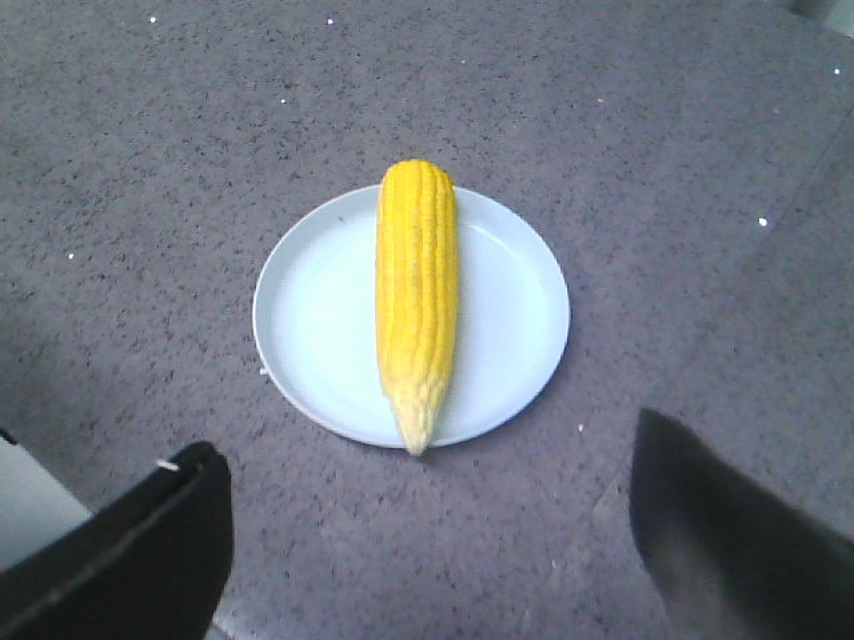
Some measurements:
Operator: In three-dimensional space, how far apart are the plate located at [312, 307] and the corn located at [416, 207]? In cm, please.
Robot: About 9 centimetres.
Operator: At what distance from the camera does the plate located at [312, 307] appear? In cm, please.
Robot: Around 40 centimetres.
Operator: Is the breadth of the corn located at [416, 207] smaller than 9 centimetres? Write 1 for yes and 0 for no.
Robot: 1
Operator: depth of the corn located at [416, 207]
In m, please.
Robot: Maybe 0.38 metres.
